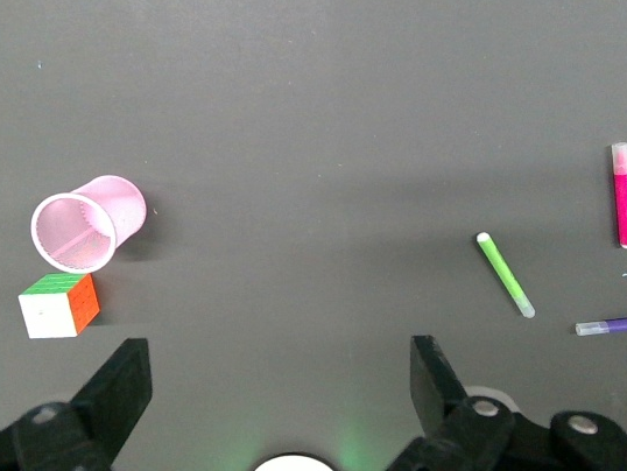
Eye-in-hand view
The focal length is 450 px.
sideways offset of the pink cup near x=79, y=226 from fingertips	left: 26.0 cm
